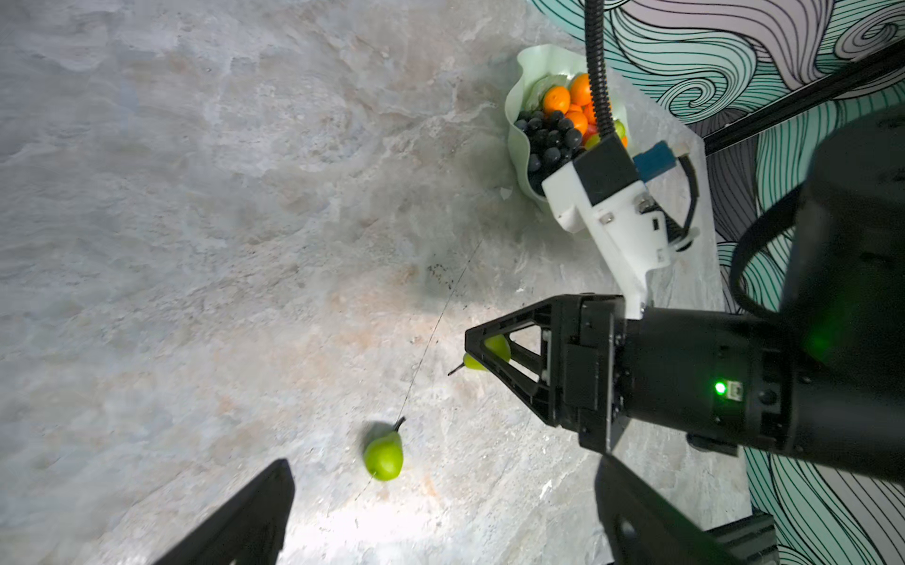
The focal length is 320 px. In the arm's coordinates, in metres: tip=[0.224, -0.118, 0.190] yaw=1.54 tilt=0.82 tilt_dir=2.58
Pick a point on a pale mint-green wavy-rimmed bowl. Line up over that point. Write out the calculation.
Pale mint-green wavy-rimmed bowl: pixel (542, 60)
Spot straight below the gripper: (332, 406)
Error right in the picture ~ 0.202 m
Error up in the picture ~ 0.355 m
Picture right, in the arm's axes = (cos(yaw), sin(yaw)) = (cos(1.54), sin(1.54)) = (0.031, 1.000)
Picture up, in the arm's axes = (-sin(yaw), cos(yaw)) = (-1.000, 0.031)
Move = error right * picture right + error up * picture up = 0.202 * (0.031, 1.000) + 0.355 * (-1.000, 0.031) = (-0.349, 0.213) m
New position = tip + move = (0.224, -0.118) + (-0.349, 0.213) = (-0.125, 0.095) m
Length of the move = sqrt((-0.349)**2 + 0.213**2) = 0.409 m
Lined up before moving (within 0.02 m)? 0.409 >= 0.02, so no
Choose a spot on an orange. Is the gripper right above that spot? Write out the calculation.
Orange: pixel (557, 100)
Spot straight below the gripper: (332, 406)
Error right in the picture ~ 0.224 m
Error up in the picture ~ 0.314 m
Picture right, in the arm's axes = (cos(yaw), sin(yaw)) = (cos(1.54), sin(1.54)) = (0.031, 1.000)
Picture up, in the arm's axes = (-sin(yaw), cos(yaw)) = (-1.000, 0.031)
Move = error right * picture right + error up * picture up = 0.224 * (0.031, 1.000) + 0.314 * (-1.000, 0.031) = (-0.307, 0.234) m
New position = tip + move = (0.224, -0.118) + (-0.307, 0.234) = (-0.083, 0.116) m
Length of the move = sqrt((-0.307)**2 + 0.234**2) = 0.386 m
Lined up (within 0.02 m)? 0.386 >= 0.02, so no
